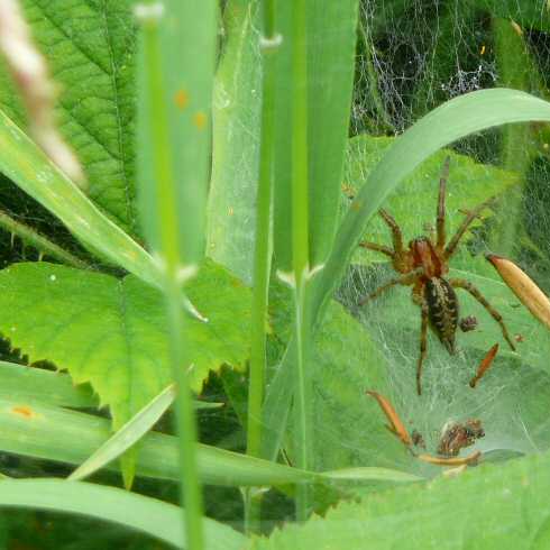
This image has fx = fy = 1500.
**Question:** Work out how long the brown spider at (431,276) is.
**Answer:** Approximately 1.5 inches.

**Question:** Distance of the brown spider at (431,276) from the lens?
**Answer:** Approximately 9.3 inches.

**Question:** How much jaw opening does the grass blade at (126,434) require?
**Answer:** Approximately 0.1 inches.

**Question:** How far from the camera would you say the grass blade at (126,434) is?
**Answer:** Approximately 7.2 inches.

